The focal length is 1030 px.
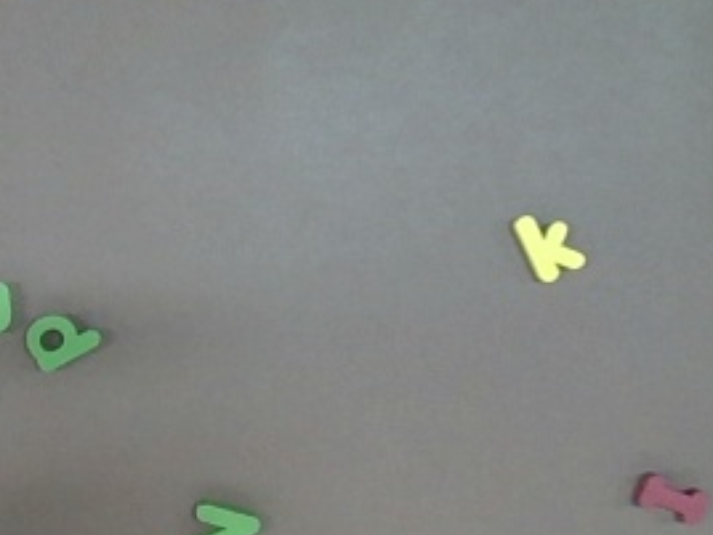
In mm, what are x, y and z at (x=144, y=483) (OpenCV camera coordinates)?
(-103, 106, 491)

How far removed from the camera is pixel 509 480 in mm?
516

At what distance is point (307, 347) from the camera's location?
1.638 feet

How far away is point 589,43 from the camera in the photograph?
0.511 metres

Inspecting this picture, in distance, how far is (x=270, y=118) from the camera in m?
0.492

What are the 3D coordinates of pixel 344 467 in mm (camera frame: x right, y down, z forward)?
(-6, 98, 504)

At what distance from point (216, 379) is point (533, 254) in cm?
16.1

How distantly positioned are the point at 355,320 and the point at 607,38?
0.577 feet

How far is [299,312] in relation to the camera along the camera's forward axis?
0.498 meters

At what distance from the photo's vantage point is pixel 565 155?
511mm

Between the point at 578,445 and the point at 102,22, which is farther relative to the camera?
the point at 578,445

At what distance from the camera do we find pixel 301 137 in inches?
19.46

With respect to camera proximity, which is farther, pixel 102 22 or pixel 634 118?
pixel 634 118

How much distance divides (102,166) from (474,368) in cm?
20.4

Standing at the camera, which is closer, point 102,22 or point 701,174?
point 102,22

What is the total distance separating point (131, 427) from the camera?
0.489 m

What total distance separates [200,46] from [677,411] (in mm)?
289

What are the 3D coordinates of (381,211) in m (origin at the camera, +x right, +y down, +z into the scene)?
(0.011, -0.026, 0.501)

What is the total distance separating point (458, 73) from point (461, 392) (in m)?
0.152

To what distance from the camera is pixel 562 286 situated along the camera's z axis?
514mm

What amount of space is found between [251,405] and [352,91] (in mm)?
157
